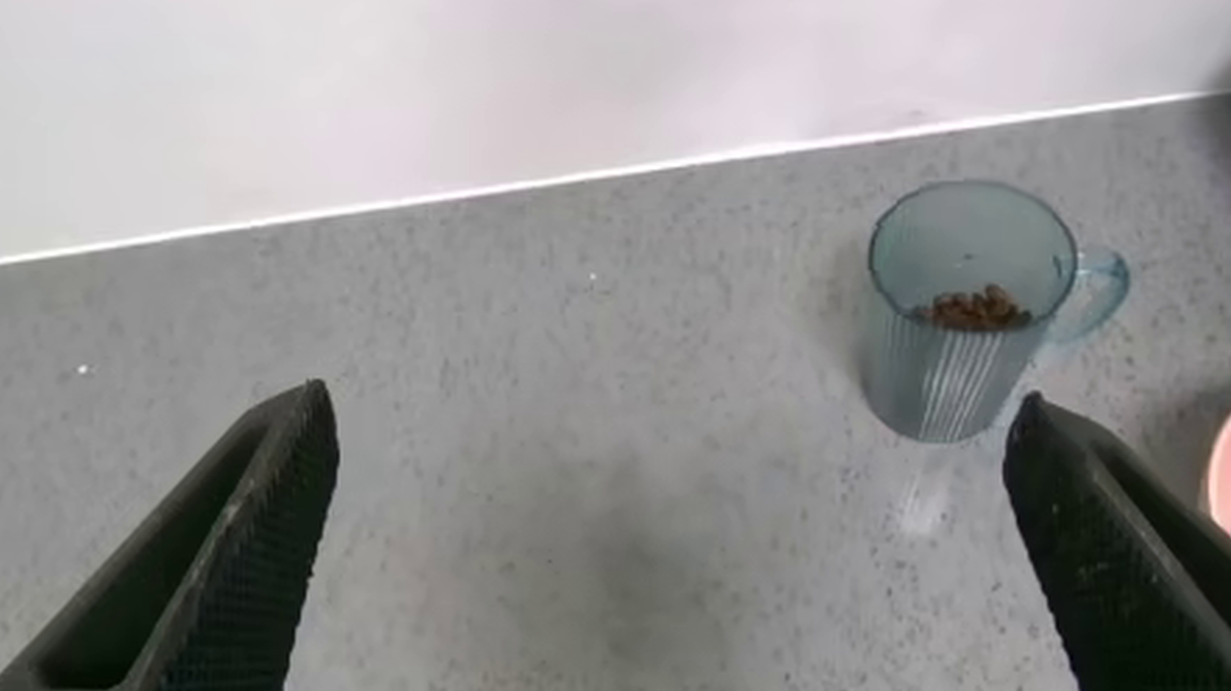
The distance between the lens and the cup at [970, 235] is 42cm.
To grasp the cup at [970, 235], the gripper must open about 11cm.
